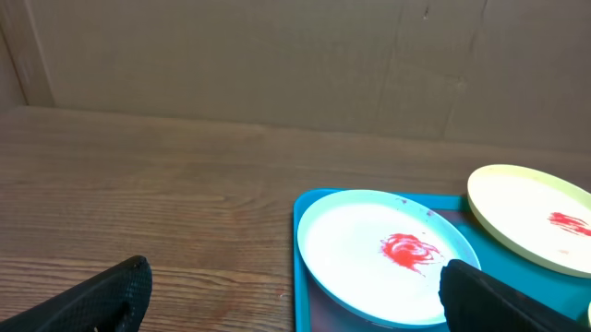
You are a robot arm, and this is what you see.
Looking through the camera, the cardboard wall at (x=277, y=65) is about 57.3cm away.
Point (x=218, y=52) lies at roughly 56.3cm from the camera.
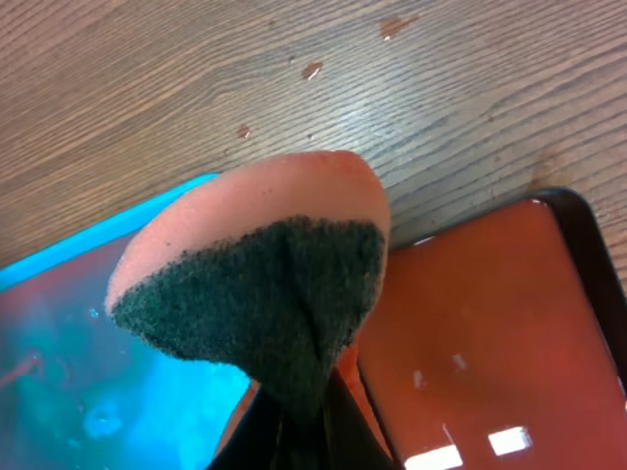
Looking through the camera, the folded sponge at (x=267, y=282) is about 7.3cm away.
Point (x=592, y=321) lies at roughly 30.2cm from the camera.
